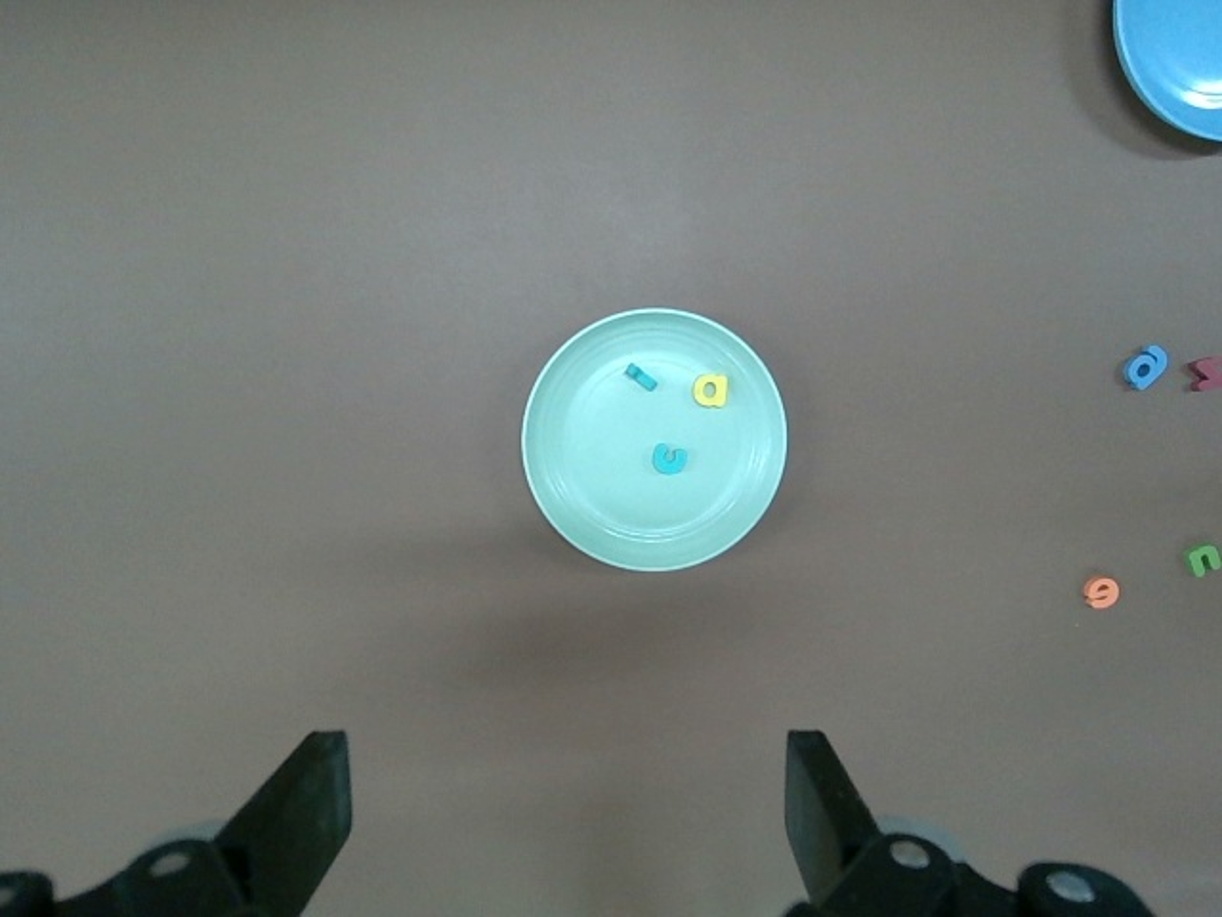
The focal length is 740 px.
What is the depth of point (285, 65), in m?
0.53
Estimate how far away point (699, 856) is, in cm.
63.2
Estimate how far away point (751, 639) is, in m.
0.60
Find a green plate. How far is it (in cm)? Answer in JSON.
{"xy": [596, 421], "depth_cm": 56.5}
